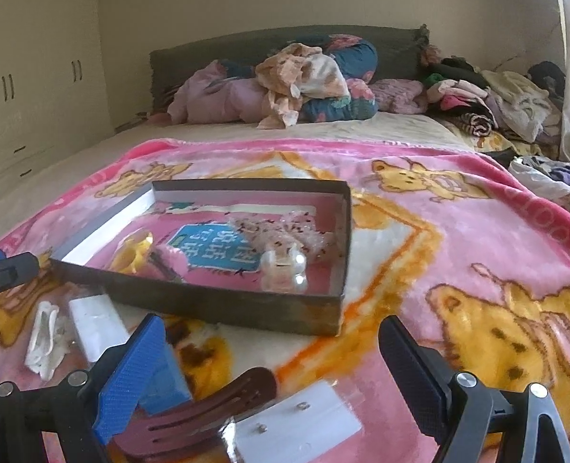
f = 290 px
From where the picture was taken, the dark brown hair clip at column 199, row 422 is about 14 centimeters away.
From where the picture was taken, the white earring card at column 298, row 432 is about 13 centimeters away.
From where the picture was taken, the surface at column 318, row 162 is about 59 centimeters away.
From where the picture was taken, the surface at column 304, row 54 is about 114 centimeters away.
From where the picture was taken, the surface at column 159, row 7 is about 188 centimeters away.
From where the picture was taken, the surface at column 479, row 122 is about 120 centimeters away.
